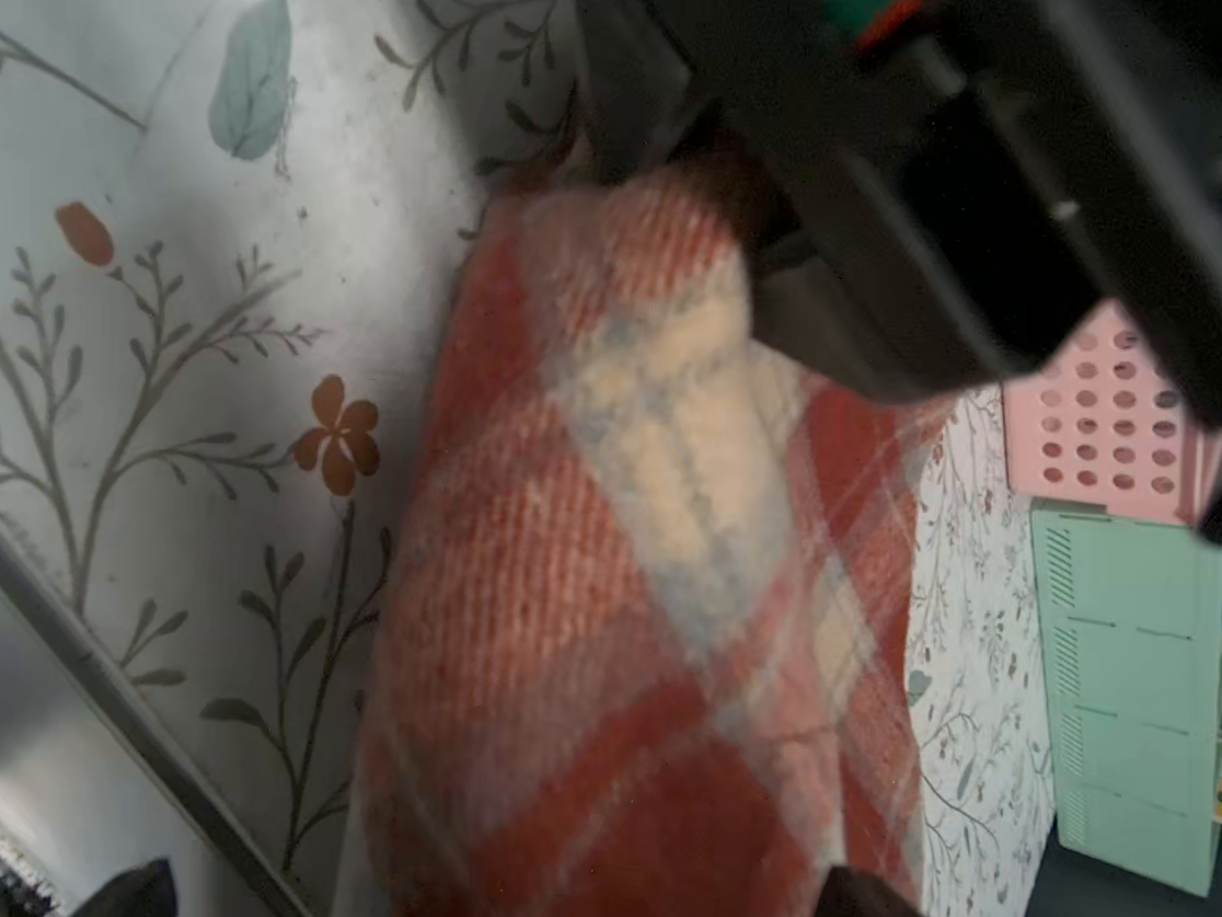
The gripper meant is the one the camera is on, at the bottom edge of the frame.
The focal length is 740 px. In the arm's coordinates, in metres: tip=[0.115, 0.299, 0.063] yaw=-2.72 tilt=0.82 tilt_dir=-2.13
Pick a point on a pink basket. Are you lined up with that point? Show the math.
Pink basket: pixel (1104, 442)
Going straight down, the gripper lands at: (517, 914)
Error right in the image ≈ 0.437 m
Error up in the image ≈ 0.066 m
Image right, in the arm's axes = (cos(yaw), sin(yaw)) = (cos(-2.72), sin(-2.72)) = (-0.912, -0.409)
Image up, in the arm's axes = (-sin(yaw), cos(yaw)) = (0.409, -0.912)
Move = error right × image right + error up × image up = 0.437 × (-0.912, -0.409) + 0.066 × (0.409, -0.912) = (-0.372, -0.239) m
Target = tip + move = (0.115, 0.299) + (-0.372, -0.239) = (-0.257, 0.060) m
Distance to move = √((-0.372)² + (-0.239)²) = 0.442 m
Lined up (within 0.02 m)? 0.442 ≥ 0.02, so no
